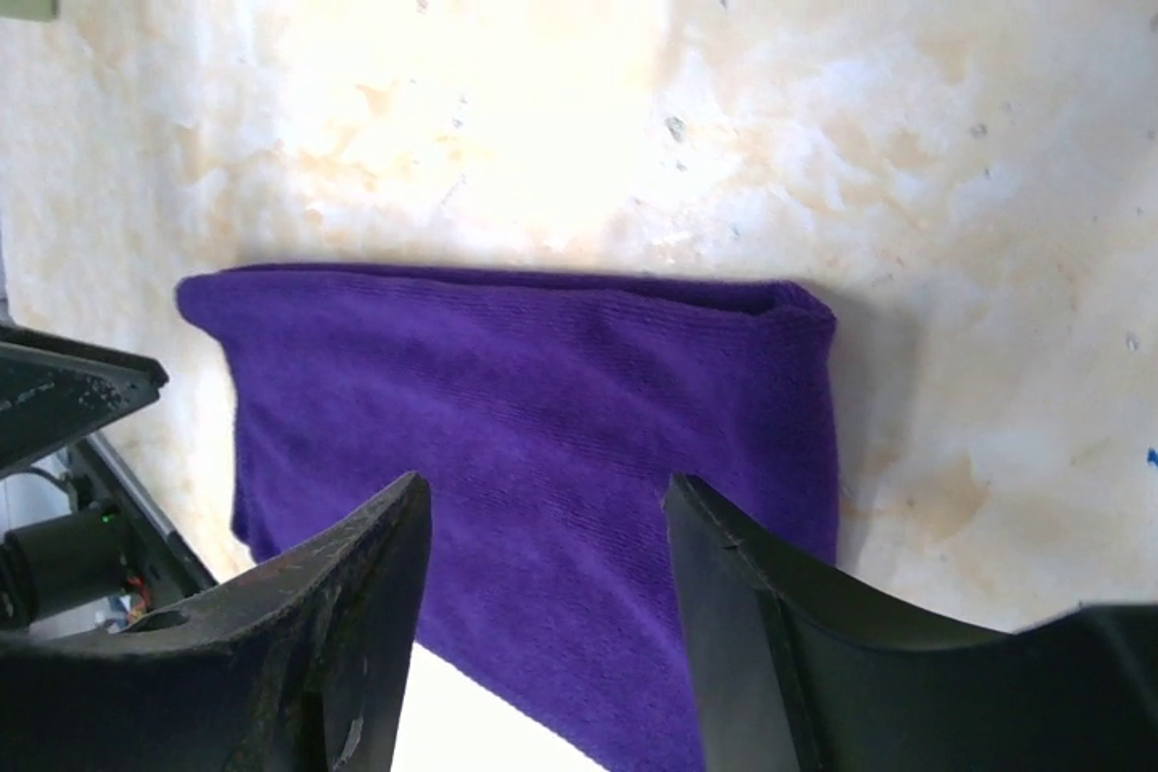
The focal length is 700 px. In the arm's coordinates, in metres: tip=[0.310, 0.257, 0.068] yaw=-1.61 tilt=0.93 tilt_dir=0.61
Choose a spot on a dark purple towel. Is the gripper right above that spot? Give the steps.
Dark purple towel: pixel (544, 386)
Going straight down, the gripper lands at: (663, 444)
Offset right in the image ~ -0.040 m
Offset up in the image ~ 0.010 m
Image right, in the arm's axes = (cos(yaw), sin(yaw)) = (cos(-1.61), sin(-1.61)) = (-0.039, -0.999)
Image up, in the arm's axes = (-sin(yaw), cos(yaw)) = (0.999, -0.039)
Move = offset right * image right + offset up * image up = -0.040 * (-0.039, -0.999) + 0.010 * (0.999, -0.039) = (0.012, 0.040) m
New position = tip + move = (0.310, 0.257) + (0.012, 0.040) = (0.322, 0.297) m
Length of the move = sqrt(0.012**2 + 0.040**2) = 0.042 m
Lined up (within 0.02 m)? 0.042 >= 0.02, so no
